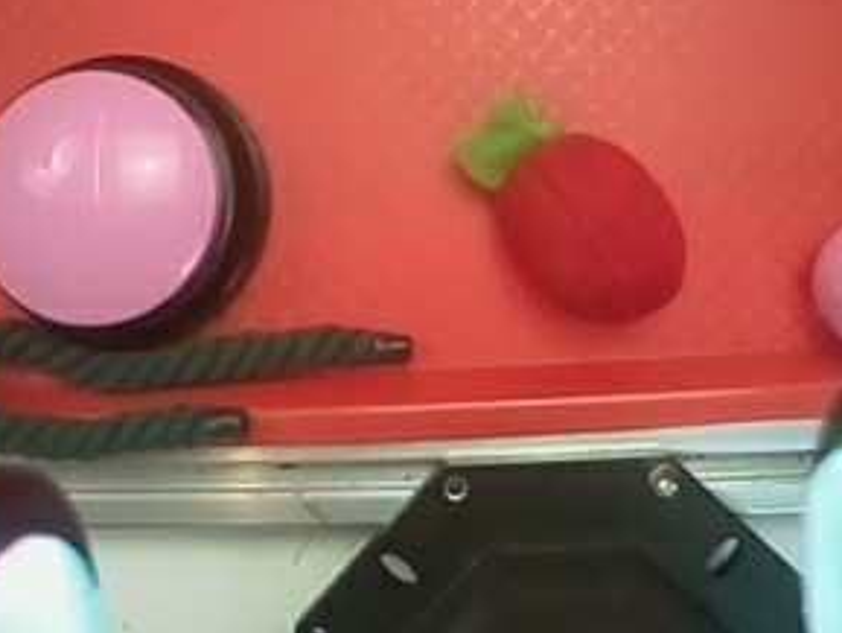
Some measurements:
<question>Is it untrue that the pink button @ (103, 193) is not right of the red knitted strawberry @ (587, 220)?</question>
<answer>no</answer>
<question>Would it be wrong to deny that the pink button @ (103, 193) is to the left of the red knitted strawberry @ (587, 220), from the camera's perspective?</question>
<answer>yes</answer>
